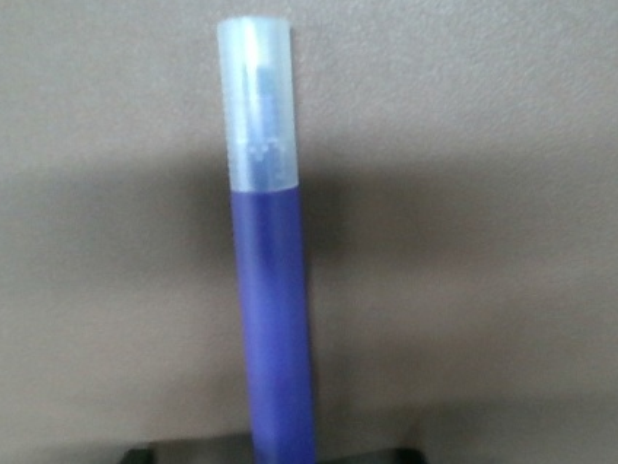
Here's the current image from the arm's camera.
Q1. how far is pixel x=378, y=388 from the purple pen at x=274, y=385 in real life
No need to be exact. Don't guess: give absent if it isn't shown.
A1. In the real scene, the purple pen at x=274, y=385 and pixel x=378, y=388 are separated by 27 millimeters, point to point.

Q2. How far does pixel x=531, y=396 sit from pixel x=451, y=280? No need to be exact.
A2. The estimated distance from pixel x=531, y=396 to pixel x=451, y=280 is 37 millimeters.

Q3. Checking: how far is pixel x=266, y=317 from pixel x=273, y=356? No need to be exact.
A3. Pixel x=266, y=317 and pixel x=273, y=356 are 10 millimeters apart.

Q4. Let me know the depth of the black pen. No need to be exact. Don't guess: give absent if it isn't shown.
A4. absent

